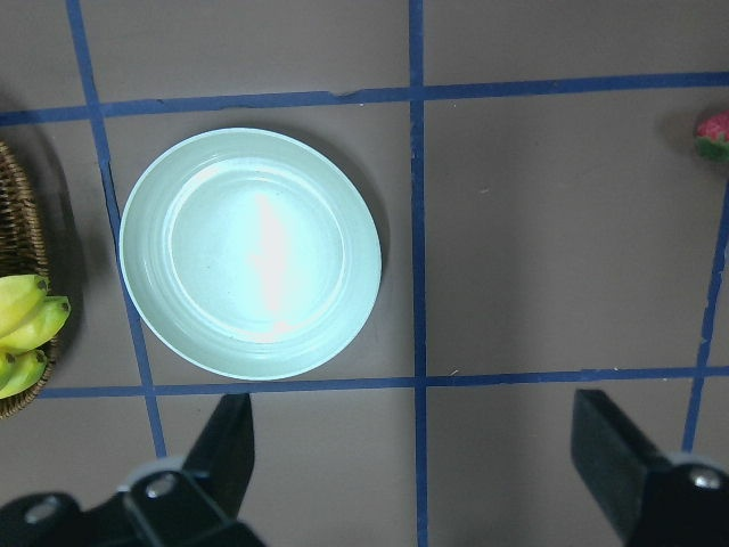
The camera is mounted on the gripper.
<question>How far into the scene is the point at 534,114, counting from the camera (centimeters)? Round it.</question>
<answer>Roughly 39 cm</answer>
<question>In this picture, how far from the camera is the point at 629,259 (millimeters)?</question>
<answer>Roughly 425 mm</answer>
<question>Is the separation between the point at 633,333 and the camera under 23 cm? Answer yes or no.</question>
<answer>No</answer>
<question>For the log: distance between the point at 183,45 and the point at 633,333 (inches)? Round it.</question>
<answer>Roughly 16 in</answer>
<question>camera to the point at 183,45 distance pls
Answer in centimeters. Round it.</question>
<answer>Roughly 38 cm</answer>
